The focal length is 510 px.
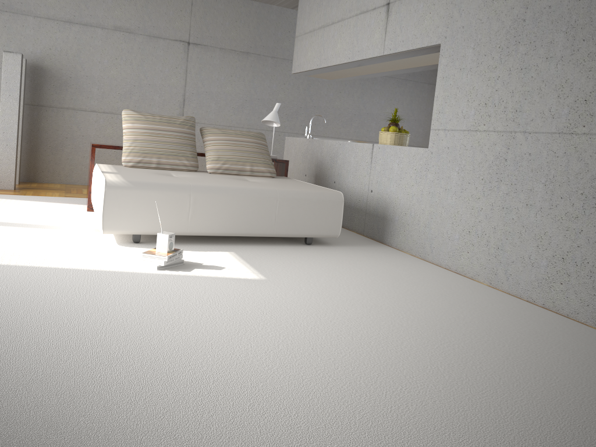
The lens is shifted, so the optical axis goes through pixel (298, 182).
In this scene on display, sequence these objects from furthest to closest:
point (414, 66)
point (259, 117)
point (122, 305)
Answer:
1. point (259, 117)
2. point (414, 66)
3. point (122, 305)

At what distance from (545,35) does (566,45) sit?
21 centimetres

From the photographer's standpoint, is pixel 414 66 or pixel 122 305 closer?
pixel 122 305

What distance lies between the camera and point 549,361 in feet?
8.36

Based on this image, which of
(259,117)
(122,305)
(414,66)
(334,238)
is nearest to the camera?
(122,305)

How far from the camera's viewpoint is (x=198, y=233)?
170 inches

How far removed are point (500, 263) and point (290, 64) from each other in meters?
5.74

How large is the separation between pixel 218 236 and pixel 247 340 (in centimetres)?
245

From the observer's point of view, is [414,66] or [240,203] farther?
[414,66]

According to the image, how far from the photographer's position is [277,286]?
336 cm

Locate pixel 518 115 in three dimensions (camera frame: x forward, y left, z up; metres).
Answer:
(3.80, -1.63, 0.49)

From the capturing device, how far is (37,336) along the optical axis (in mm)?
2236

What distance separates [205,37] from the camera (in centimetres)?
808

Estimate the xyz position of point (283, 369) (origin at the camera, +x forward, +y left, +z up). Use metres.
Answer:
(2.15, 0.06, -0.79)

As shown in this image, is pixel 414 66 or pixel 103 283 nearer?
pixel 103 283

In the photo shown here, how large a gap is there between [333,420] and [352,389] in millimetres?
261

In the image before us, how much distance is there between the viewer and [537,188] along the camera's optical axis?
361cm

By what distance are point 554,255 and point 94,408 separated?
297cm

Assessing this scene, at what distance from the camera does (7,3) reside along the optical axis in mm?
6971

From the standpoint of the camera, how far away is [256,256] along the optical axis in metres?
4.16

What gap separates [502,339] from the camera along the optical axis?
2796 mm

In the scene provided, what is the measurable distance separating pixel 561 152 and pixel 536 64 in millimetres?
686

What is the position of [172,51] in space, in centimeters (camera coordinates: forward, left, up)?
(791, 193, 201)
